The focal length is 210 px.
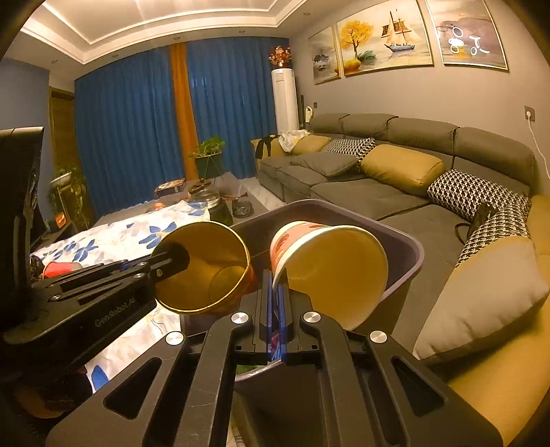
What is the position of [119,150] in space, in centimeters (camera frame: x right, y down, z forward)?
(-233.0, -111.6, 244.2)

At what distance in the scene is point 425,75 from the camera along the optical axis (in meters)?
1.068

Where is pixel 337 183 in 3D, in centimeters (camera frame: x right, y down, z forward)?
(44.7, -29.0, 142.7)

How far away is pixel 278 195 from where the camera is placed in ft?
7.412

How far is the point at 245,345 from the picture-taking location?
0.226ft

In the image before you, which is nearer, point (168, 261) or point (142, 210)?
point (168, 261)

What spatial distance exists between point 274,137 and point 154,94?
6.429 ft

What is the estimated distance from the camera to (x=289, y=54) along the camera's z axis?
8.349ft

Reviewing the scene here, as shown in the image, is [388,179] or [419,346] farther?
[388,179]

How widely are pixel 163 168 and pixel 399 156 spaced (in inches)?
118.94

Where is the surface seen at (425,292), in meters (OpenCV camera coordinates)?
(0.439, 0.196, 0.476)

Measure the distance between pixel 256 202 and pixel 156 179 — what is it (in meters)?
2.438

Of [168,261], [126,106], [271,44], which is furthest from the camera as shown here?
[271,44]

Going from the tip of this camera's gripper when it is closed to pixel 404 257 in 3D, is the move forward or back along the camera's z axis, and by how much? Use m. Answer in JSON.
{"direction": "forward", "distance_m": 0.062}

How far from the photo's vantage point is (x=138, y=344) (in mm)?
182

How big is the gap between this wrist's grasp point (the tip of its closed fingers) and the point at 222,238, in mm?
54

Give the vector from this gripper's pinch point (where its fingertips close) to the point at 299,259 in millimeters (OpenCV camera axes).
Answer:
(18, -11, 26)

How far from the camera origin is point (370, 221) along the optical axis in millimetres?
238

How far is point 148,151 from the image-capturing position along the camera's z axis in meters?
2.649

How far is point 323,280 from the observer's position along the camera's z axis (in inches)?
5.85

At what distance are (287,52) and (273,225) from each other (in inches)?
136.80

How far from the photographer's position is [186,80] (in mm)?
2429

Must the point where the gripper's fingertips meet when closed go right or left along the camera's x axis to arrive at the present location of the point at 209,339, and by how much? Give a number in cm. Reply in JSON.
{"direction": "left", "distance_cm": 2.4}

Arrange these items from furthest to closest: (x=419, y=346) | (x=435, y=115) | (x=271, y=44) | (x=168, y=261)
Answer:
(x=271, y=44), (x=435, y=115), (x=419, y=346), (x=168, y=261)

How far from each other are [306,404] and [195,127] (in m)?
3.312

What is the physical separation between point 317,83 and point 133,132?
2770 millimetres
